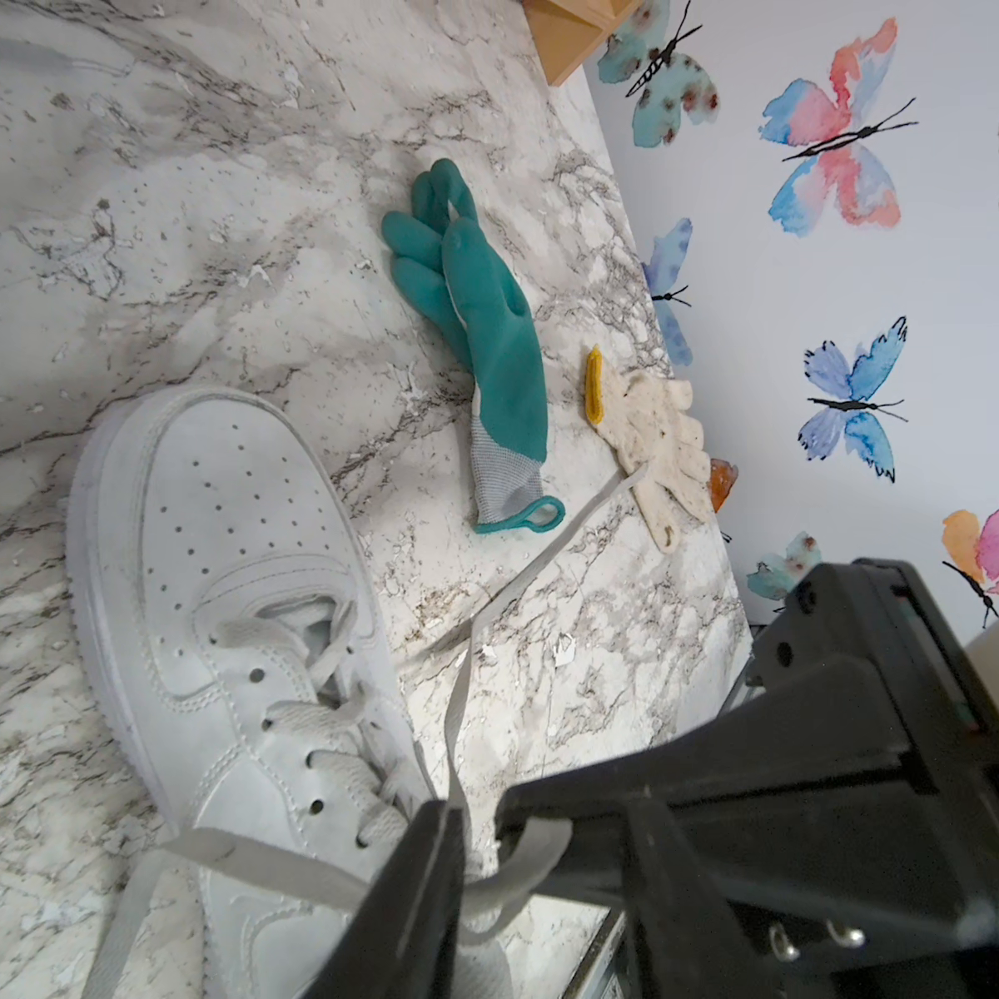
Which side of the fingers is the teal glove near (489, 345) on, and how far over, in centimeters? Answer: Left by 2.9 centimeters.
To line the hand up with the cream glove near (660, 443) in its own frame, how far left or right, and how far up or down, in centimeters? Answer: Right by 11.0 centimeters / down by 9.3 centimeters.
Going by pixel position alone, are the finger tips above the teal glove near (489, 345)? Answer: No.
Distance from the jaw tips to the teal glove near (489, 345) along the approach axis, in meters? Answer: 0.259 meters.
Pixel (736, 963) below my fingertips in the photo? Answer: Yes.
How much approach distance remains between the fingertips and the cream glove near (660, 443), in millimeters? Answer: 419 millimeters.
